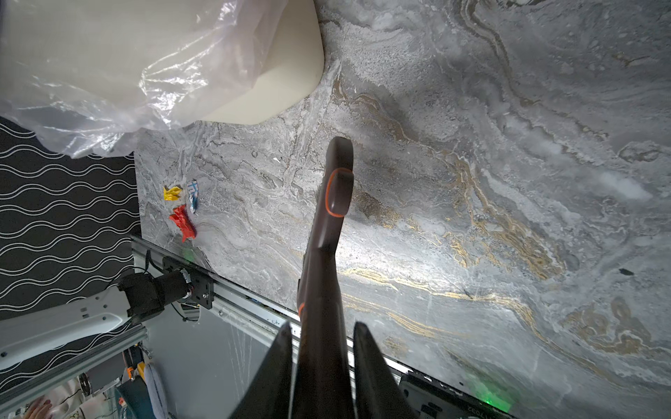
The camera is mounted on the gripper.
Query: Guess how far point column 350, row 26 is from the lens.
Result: 11.6 in
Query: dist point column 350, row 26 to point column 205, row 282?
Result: 20.7 in
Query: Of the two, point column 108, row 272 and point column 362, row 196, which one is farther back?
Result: point column 108, row 272
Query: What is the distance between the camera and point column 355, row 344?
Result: 3.1 in
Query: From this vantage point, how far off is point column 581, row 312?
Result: 8.5 in
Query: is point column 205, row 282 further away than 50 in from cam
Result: no
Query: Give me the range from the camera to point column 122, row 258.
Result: 27.9 in
